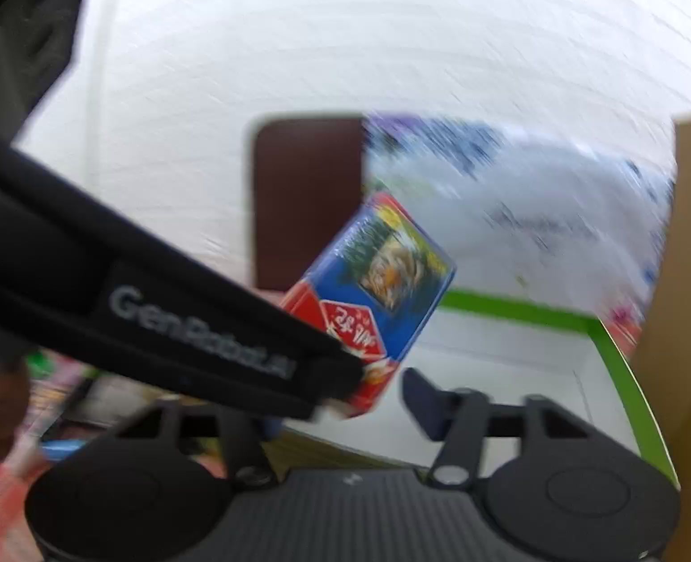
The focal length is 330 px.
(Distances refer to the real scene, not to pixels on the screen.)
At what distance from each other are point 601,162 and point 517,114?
13.8 centimetres

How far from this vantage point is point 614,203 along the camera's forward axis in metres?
0.348

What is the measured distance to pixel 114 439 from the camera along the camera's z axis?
56 millimetres

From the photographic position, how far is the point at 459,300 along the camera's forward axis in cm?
29.5

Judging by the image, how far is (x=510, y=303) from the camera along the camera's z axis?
0.917ft

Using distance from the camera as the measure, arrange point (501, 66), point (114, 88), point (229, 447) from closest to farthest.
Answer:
point (229, 447) → point (501, 66) → point (114, 88)

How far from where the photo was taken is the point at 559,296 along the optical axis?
40.3 centimetres

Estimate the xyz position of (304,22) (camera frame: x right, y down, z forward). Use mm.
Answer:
(-58, -362, 359)

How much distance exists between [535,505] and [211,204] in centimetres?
50.9

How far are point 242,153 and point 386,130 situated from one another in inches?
8.04

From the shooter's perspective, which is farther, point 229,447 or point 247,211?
point 247,211

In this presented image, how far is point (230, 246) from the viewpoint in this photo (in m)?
0.482

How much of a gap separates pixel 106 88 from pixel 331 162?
47.5cm

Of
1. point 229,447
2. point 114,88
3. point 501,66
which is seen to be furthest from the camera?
point 114,88

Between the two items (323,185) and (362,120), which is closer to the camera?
(362,120)

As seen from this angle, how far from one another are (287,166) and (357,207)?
108 mm

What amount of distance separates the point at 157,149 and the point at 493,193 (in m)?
0.504

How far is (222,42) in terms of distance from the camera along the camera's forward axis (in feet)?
1.245

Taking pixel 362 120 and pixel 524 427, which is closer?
pixel 524 427

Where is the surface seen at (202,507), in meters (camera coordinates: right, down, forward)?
(-0.024, 0.038, 0.043)

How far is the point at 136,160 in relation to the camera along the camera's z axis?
1.505 feet

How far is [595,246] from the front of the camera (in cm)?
37.2

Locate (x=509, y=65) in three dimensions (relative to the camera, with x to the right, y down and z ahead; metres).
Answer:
(0.218, -0.295, 0.339)
